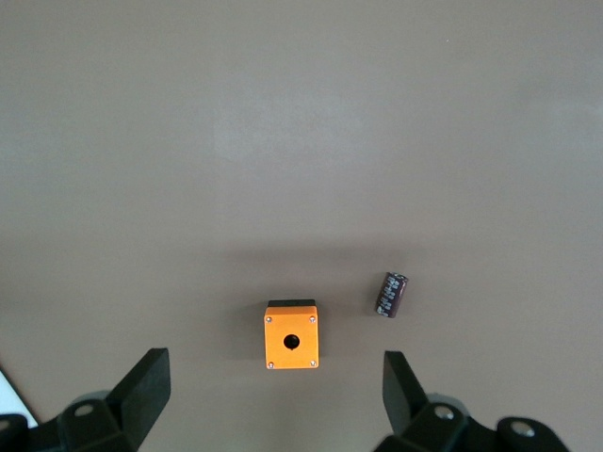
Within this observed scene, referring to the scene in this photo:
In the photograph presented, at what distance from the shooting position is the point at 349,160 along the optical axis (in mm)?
523

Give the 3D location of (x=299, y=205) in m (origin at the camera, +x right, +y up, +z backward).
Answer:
(-0.007, 0.032, -0.531)

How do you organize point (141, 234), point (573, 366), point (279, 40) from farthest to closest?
point (573, 366) > point (141, 234) > point (279, 40)

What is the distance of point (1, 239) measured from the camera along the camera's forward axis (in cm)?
53.4

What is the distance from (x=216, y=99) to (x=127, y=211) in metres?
0.207

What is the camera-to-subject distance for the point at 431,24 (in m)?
0.499

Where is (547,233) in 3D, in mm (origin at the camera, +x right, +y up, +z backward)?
(365, -8, -541)

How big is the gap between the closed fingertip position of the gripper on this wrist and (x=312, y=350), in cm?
35.0

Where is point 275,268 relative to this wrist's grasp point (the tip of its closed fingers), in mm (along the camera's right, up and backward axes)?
(-31, -2, -380)

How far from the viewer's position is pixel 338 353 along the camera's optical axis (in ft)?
1.850

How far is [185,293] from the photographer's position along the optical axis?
0.548 meters

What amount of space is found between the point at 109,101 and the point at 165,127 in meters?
0.085

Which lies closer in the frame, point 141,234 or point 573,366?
point 141,234

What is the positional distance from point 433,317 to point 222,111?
1.435 ft

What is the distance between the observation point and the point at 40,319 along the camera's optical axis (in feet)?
1.810

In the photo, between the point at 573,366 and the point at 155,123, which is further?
the point at 573,366

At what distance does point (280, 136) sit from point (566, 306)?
50.8cm

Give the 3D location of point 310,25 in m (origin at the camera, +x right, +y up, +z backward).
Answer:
(0.009, 0.277, -0.497)

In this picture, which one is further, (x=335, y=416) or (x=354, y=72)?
(x=335, y=416)

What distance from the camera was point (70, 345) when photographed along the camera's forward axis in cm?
55.8

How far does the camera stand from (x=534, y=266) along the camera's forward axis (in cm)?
54.8

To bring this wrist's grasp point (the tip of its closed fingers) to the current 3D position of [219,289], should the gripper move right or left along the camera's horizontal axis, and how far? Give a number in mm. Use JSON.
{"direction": "left", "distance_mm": 117}

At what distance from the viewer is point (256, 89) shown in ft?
1.668

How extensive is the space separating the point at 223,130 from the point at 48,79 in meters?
0.253

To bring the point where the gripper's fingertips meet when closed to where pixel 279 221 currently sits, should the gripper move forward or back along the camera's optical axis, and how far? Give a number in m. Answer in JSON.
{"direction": "forward", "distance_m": 0.370}

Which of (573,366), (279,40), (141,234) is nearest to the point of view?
(279,40)

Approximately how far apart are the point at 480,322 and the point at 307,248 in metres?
0.291
